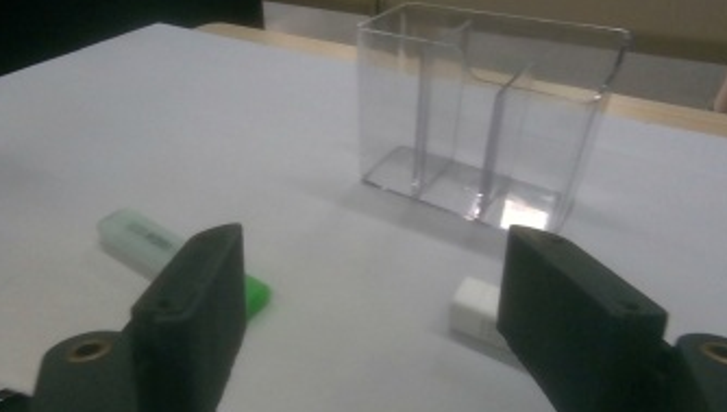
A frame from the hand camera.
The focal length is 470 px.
Operator: Give me the depth of pixel (x=610, y=9). No need to be exact.
Robot: About 59 inches
Operator: Is pixel (x=266, y=94) at a shallower depth than pixel (x=153, y=225)? Reply YES or NO.
Robot: NO
Operator: how much farther is pixel (x=712, y=177) compared to pixel (x=371, y=75)
No need to be exact.
Robot: About 2 inches
Operator: Depth of pixel (x=484, y=389) from the viewer? No need to be exact.
Robot: About 8 inches
Operator: How far is pixel (x=610, y=9) from pixel (x=153, y=225)? No need to be exact.
Robot: About 64 inches
Operator: Give me the direct distance from pixel (x=712, y=177) to pixel (x=588, y=75). No need to be exact.
Robot: About 5 inches
Operator: I want to know how far pixel (x=588, y=75) is from the camera. No need to be exact.
Robot: About 11 inches
Operator: Pixel (x=266, y=94) to pixel (x=371, y=75), how far? No need to be exact.
Robot: About 8 inches
